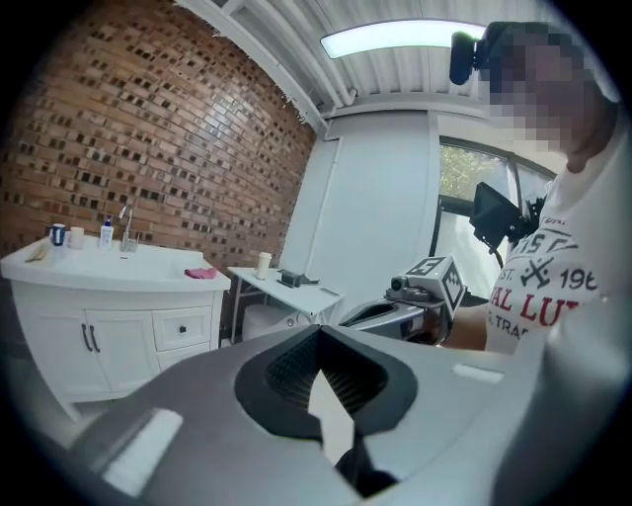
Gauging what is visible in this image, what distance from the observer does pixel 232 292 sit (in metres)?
1.331

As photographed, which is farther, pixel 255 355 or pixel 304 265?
pixel 304 265

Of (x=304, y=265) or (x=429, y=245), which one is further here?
(x=304, y=265)

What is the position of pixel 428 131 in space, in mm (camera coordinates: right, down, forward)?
(1405, -1507, 1318)

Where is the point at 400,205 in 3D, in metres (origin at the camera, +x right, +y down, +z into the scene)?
(0.853, -0.468, 1.375)

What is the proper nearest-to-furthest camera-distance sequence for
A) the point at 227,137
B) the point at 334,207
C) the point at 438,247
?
1. the point at 227,137
2. the point at 438,247
3. the point at 334,207

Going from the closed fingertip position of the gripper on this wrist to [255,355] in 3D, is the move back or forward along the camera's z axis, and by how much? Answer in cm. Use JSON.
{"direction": "back", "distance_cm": 4.8}

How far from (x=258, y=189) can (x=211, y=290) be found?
46.29 inches

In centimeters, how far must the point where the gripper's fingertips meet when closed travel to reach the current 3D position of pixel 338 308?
145.6

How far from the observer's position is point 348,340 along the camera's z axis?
8.1 cm

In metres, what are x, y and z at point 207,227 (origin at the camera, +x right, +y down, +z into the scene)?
(-0.909, -0.191, 1.073)

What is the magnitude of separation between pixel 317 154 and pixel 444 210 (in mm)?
1878

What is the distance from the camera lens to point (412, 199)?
1.326m

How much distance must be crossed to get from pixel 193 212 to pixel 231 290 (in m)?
0.785

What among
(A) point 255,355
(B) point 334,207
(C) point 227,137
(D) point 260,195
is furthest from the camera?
(B) point 334,207

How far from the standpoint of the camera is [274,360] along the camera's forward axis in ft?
0.194

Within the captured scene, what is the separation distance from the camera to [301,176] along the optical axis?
2.039m

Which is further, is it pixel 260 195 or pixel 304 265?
pixel 304 265

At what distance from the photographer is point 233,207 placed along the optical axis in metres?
1.252

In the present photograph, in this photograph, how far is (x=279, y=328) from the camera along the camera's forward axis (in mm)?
964

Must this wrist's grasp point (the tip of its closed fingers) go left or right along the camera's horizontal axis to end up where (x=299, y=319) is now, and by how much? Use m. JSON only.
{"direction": "left", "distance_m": 0.128}

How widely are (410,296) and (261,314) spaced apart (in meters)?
1.342

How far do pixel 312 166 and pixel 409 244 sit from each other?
5.584ft

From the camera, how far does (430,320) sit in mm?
150

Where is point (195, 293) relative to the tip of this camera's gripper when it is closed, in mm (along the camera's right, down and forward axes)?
(-612, 157, 493)

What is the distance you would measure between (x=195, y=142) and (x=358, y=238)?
5.587 feet

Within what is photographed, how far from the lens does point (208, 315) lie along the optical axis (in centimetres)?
67.0
